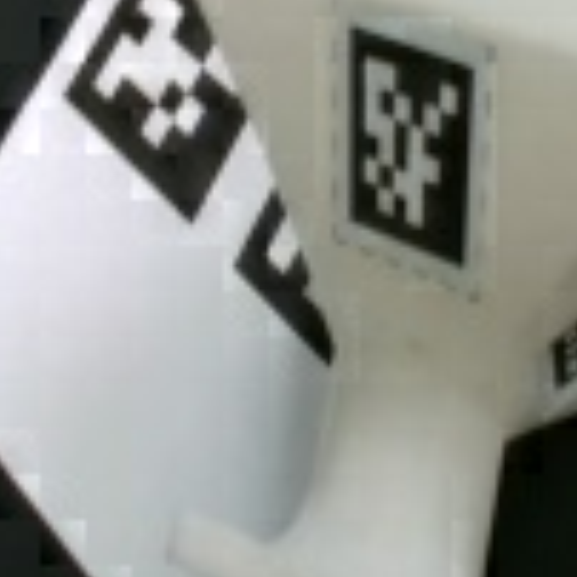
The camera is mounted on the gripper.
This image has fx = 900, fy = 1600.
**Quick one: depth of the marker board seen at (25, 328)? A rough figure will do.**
0.24m

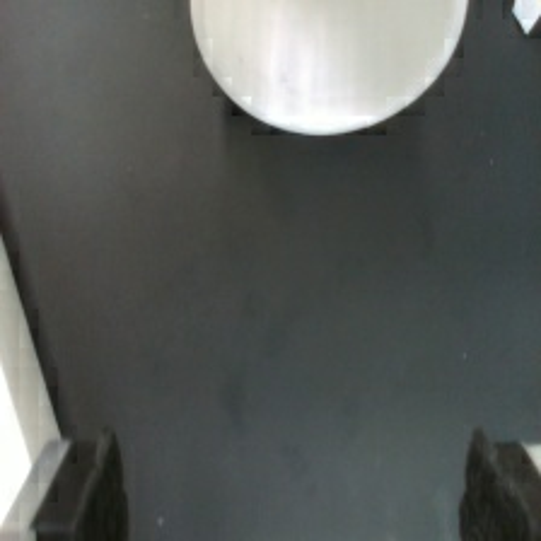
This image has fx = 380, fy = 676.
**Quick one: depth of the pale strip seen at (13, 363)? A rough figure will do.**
0.14m

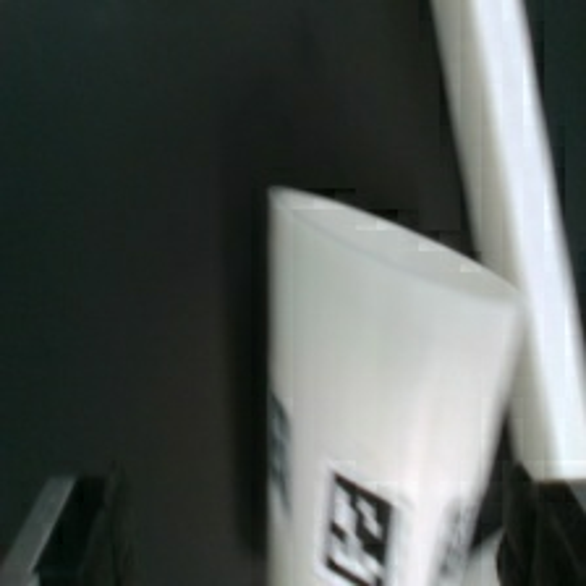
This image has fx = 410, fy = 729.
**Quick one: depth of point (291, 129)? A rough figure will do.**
0.19m

